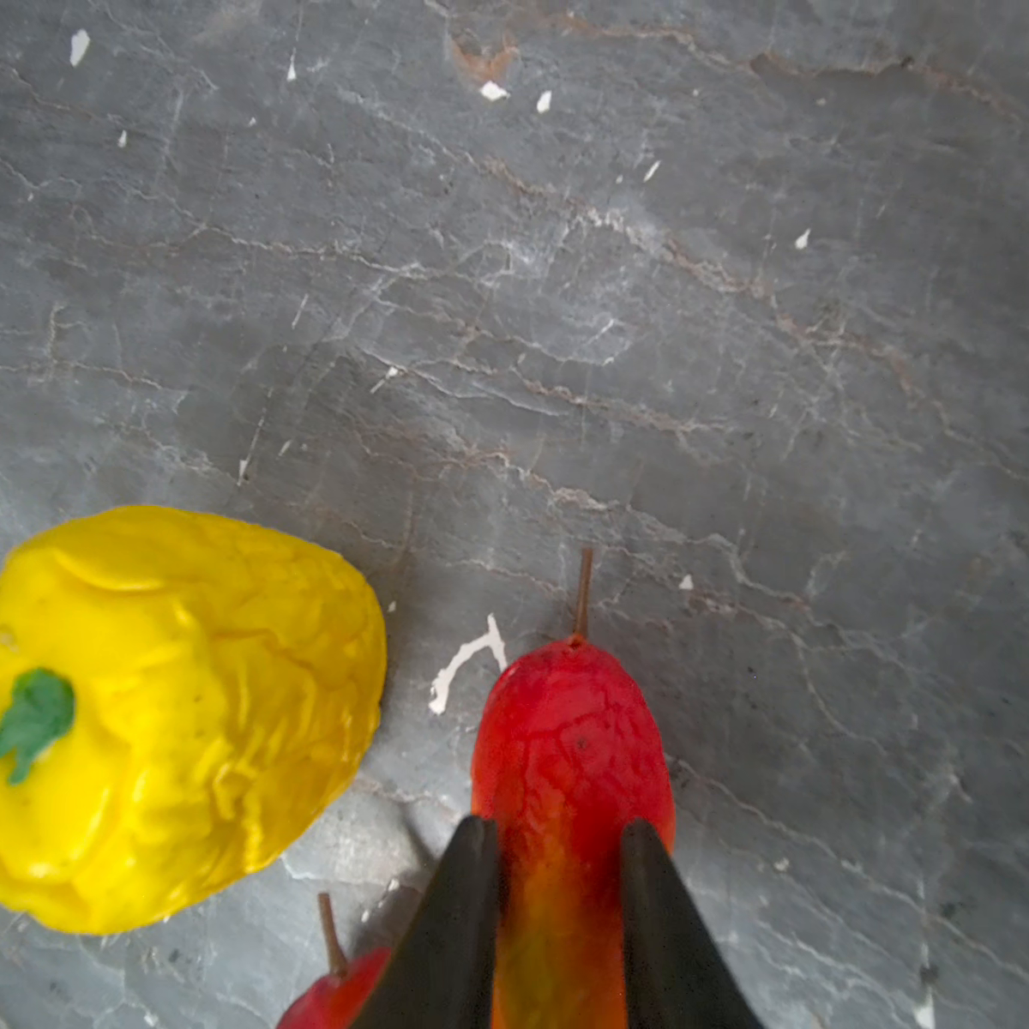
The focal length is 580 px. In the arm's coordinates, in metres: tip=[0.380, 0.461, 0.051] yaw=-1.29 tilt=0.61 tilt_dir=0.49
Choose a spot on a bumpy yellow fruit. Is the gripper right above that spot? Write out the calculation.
Bumpy yellow fruit: pixel (156, 705)
Going straight down, the gripper lands at: (561, 840)
Error right in the picture ≈ -0.054 m
Error up in the picture ≈ 0.023 m
Picture right, in the arm's axes = (cos(yaw), sin(yaw)) = (cos(-1.29), sin(-1.29)) = (0.277, -0.961)
Picture up, in the arm's axes = (-sin(yaw), cos(yaw)) = (0.961, 0.277)
Move = error right * picture right + error up * picture up = -0.054 * (0.277, -0.961) + 0.023 * (0.961, 0.277) = (0.007, 0.058) m
Target = tip + move = (0.380, 0.461) + (0.007, 0.058) = (0.387, 0.519) m
Distance to move = sqrt(0.007^2 + 0.058^2) = 0.058 m
Lined up (within 0.02 m)? 0.058 >= 0.02, so no
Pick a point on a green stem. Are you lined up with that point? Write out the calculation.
Green stem: pixel (36, 723)
Going straight down, the gripper lands at: (561, 840)
Error right in the picture ≈ -0.070 m
Error up in the picture ≈ 0.020 m
Picture right, in the arm's axes = (cos(yaw), sin(yaw)) = (cos(-1.29), sin(-1.29)) = (0.277, -0.961)
Picture up, in the arm's axes = (-sin(yaw), cos(yaw)) = (0.961, 0.277)
Move = error right * picture right + error up * picture up = -0.070 * (0.277, -0.961) + 0.020 * (0.961, 0.277) = (0.000, 0.073) m
Target = tip + move = (0.380, 0.461) + (0.000, 0.073) = (0.380, 0.534) m
Distance to move = sqrt(0.000^2 + 0.073^2) = 0.073 m
Lined up (within 0.02 m)? 0.073 >= 0.02, so no
